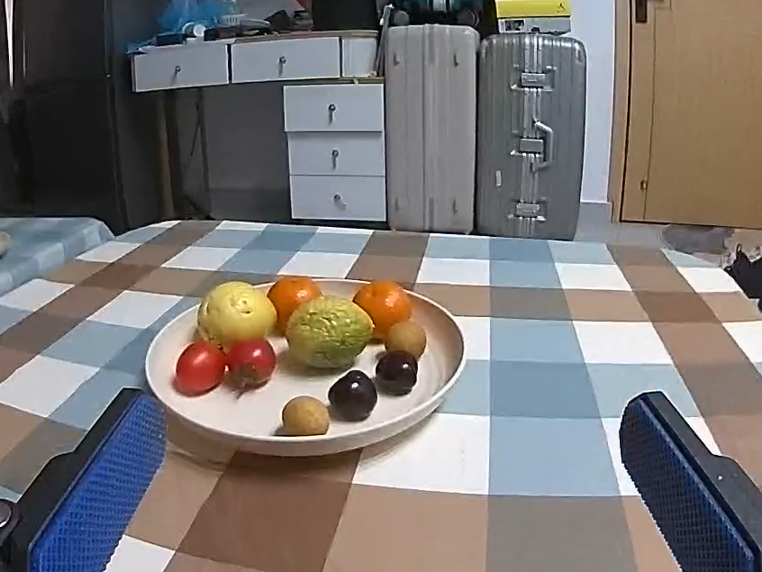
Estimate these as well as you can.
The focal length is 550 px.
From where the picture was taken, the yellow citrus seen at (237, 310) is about 34.0 centimetres away.
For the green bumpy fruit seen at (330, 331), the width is 4.7 centimetres.
